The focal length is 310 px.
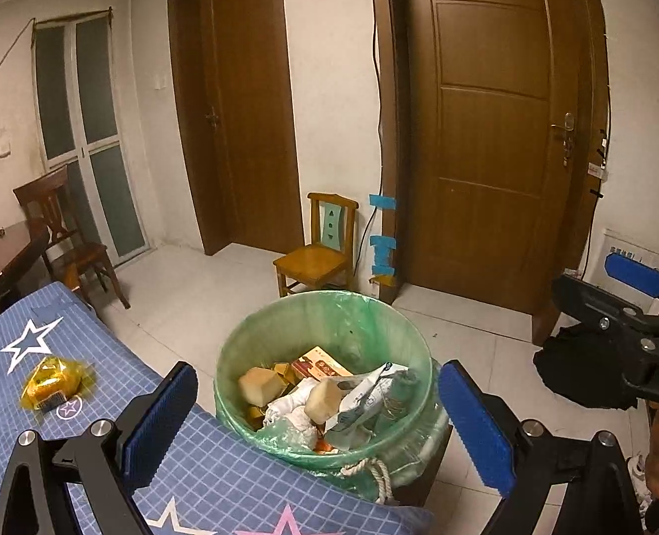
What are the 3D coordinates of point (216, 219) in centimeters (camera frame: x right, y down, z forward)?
(-79.1, -34.4, 202.6)

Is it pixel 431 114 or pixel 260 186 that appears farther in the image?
pixel 260 186

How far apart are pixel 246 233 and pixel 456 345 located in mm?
1531

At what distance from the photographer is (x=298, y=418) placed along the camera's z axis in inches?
12.78

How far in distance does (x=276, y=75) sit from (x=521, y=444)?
173.7 centimetres

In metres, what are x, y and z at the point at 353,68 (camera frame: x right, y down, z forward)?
(0.101, -0.798, 1.035)

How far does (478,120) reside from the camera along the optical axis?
1.087 m

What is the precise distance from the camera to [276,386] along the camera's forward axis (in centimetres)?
35.9

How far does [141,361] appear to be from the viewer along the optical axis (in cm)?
29.4

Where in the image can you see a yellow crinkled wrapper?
(52, 383)

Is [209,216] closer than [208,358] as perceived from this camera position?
No

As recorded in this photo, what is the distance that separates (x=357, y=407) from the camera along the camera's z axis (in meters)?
0.321

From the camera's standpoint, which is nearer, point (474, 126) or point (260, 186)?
point (474, 126)

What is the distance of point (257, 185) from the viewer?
1819 mm

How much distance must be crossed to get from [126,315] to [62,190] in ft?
3.070

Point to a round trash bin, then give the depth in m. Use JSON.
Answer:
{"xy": [268, 440], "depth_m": 0.219}

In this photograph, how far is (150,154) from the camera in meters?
1.912

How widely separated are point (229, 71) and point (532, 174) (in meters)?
1.726

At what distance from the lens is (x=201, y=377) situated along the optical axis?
44.29 inches
